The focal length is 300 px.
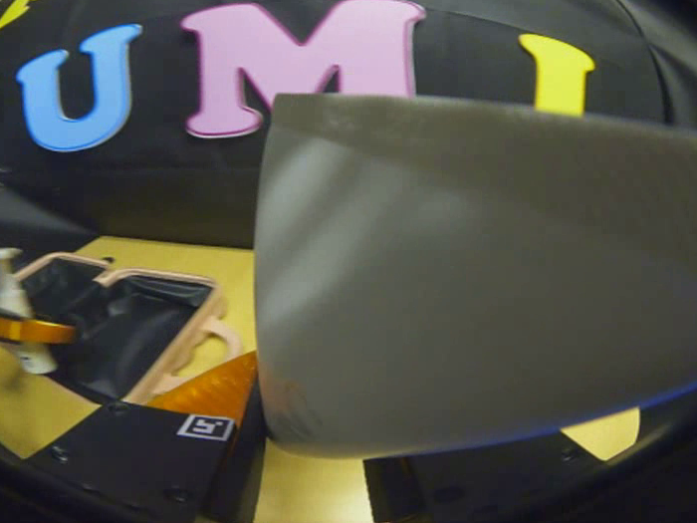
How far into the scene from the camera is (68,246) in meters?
0.562

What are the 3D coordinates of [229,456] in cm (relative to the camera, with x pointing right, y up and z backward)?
(-2.7, -5.8, -5.5)

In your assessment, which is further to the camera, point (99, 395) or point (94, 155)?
point (94, 155)

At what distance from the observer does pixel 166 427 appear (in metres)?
0.058

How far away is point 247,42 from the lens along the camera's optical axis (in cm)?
28.6

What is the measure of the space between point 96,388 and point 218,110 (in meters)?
0.494

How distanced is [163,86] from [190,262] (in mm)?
405

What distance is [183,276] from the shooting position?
437 millimetres

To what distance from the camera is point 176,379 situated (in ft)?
0.952

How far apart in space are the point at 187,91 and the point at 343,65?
23.8 cm

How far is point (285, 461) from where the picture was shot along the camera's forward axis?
23.2 cm

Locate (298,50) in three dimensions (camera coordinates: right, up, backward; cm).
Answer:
(-5.5, 32.5, -30.4)

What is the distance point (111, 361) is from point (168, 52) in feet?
1.757

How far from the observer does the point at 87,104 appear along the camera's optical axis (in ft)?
0.984

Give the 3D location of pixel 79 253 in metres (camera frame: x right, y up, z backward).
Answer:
(-0.697, 0.014, -0.542)

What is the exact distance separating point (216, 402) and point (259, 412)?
1.8 cm

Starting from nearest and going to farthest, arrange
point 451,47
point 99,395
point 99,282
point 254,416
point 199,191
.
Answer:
point 254,416 → point 99,395 → point 451,47 → point 99,282 → point 199,191

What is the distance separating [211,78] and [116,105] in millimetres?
200

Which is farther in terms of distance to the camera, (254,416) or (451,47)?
(451,47)

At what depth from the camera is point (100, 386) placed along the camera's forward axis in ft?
0.829

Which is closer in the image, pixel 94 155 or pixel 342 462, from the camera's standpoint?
pixel 342 462

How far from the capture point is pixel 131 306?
1.333 feet

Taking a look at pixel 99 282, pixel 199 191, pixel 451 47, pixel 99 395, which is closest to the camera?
pixel 99 395
